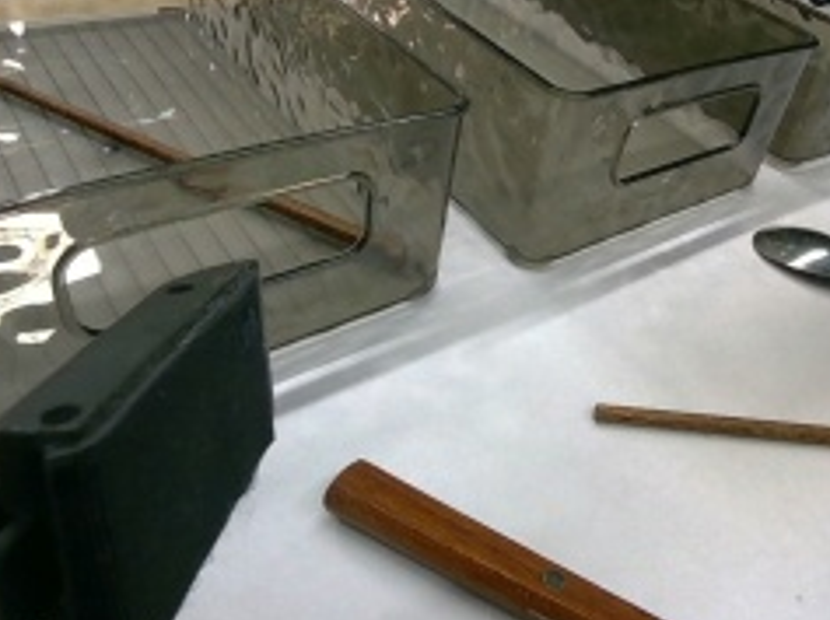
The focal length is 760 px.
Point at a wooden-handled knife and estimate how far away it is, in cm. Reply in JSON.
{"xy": [499, 565], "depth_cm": 18.5}
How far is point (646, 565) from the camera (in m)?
0.205
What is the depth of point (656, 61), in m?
0.417
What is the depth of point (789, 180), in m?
0.387
